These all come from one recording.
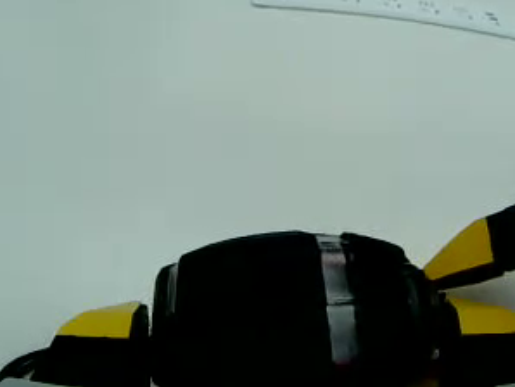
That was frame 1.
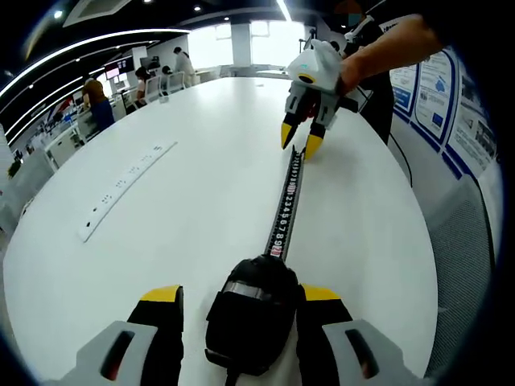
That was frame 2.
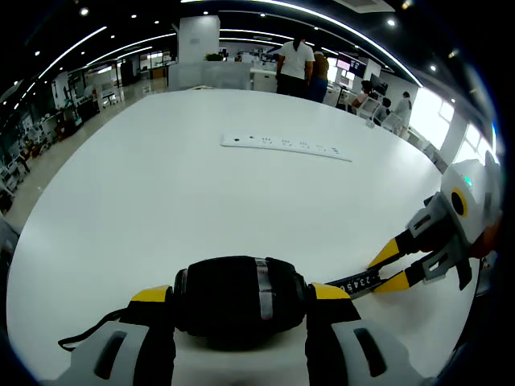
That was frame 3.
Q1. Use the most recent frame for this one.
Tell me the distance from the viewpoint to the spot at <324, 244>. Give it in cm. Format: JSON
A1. {"answer_cm": 18.9}

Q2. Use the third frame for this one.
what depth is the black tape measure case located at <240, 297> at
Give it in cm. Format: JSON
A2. {"answer_cm": 6.6}

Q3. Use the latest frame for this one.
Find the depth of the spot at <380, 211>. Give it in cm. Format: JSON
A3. {"answer_cm": 23.9}

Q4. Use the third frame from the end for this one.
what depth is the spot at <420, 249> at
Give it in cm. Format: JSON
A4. {"answer_cm": 17.6}

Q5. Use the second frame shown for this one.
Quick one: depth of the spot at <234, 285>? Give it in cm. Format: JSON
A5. {"answer_cm": 8.0}

